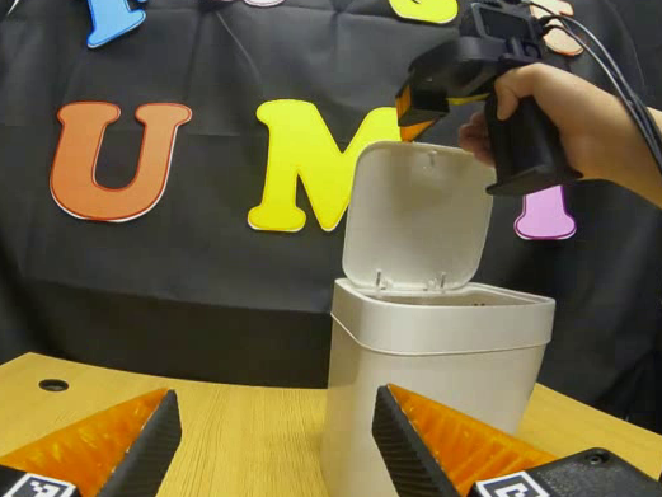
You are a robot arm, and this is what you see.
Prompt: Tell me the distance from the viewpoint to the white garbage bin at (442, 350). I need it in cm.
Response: It's about 29 cm away.

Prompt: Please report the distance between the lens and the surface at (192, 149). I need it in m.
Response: The camera is 0.75 m from the surface at (192, 149).

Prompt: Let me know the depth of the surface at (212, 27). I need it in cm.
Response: 76 cm or so.

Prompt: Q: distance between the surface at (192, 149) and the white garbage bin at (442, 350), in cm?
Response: Close to 65 cm.

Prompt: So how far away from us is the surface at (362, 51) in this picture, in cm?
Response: The depth is 80 cm.

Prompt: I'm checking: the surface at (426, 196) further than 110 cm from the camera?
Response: nope

